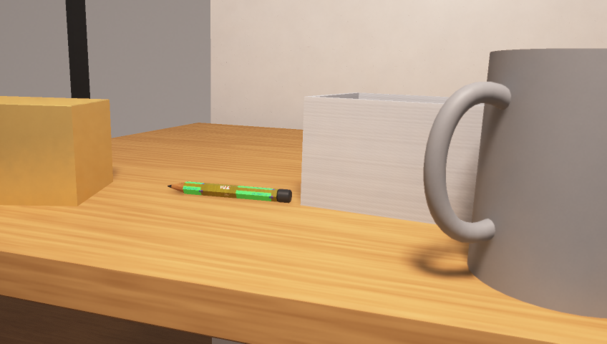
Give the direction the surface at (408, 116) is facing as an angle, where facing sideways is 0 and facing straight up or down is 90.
0°.
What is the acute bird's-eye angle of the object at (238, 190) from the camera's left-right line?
11°.
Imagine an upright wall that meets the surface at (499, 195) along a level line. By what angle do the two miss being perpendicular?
90°.
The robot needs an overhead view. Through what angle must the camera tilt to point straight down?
78°.
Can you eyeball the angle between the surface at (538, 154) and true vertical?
0°.
